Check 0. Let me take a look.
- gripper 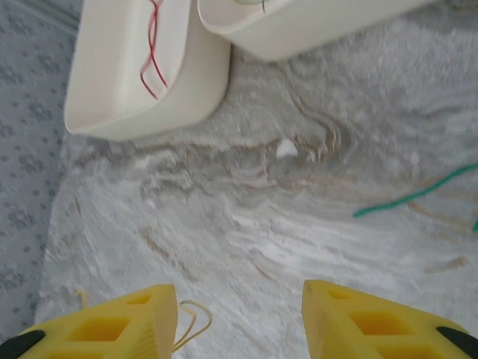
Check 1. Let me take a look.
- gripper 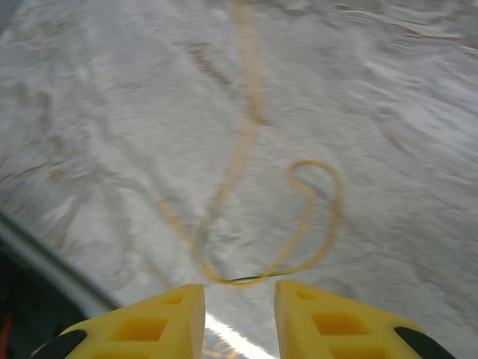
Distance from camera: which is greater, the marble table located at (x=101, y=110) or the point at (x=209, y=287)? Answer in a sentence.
In terms of distance to the camera, between the marble table located at (x=101, y=110) and the point at (x=209, y=287) the larger belongs to the marble table located at (x=101, y=110).
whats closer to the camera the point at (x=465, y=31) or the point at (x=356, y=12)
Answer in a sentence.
Checking the point at (x=465, y=31) against the point at (x=356, y=12), the one with less depth is the point at (x=465, y=31).
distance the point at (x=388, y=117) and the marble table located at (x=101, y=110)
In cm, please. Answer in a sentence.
Measured point to point, the point at (x=388, y=117) and the marble table located at (x=101, y=110) are 25.1 centimetres apart.
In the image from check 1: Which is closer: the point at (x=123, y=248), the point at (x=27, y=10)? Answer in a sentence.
Looking at the point at (x=123, y=248) and the point at (x=27, y=10), the camera sits closer to the point at (x=123, y=248).
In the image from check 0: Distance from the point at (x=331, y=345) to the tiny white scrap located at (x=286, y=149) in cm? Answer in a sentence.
The direct distance between the tiny white scrap located at (x=286, y=149) and the point at (x=331, y=345) works out to 22.1 centimetres.
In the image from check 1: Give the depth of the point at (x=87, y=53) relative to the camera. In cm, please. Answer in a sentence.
The distance from the camera to the point at (x=87, y=53) is 33.0 centimetres.
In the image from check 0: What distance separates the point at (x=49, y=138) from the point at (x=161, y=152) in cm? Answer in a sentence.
Taking depth into account, the point at (x=49, y=138) and the point at (x=161, y=152) are 41.8 centimetres apart.
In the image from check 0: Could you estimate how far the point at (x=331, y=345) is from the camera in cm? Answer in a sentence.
Seen from the camera, the point at (x=331, y=345) lies at a depth of 6.8 centimetres.
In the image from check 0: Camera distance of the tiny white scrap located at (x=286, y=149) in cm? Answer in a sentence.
In camera coordinates, the tiny white scrap located at (x=286, y=149) has a depth of 27.8 centimetres.
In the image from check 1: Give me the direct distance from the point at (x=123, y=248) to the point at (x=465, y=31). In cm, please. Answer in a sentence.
The distance from the point at (x=123, y=248) to the point at (x=465, y=31) is 28.3 centimetres.
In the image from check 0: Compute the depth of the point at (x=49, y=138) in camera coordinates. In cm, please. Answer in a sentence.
The depth of the point at (x=49, y=138) is 66.6 centimetres.
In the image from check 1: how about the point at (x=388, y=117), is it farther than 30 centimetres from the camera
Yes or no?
No
